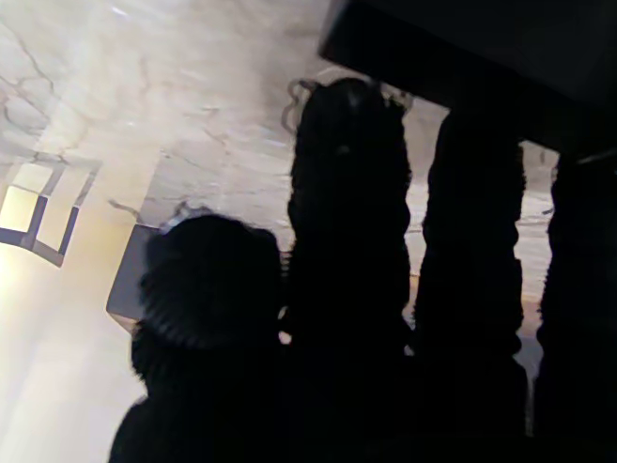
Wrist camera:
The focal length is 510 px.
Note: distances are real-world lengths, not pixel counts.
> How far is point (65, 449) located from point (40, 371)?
0.083 m
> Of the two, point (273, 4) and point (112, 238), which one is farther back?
point (112, 238)
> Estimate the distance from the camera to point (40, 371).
0.613 m
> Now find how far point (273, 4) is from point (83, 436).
0.602 m
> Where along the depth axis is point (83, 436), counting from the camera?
0.600 m
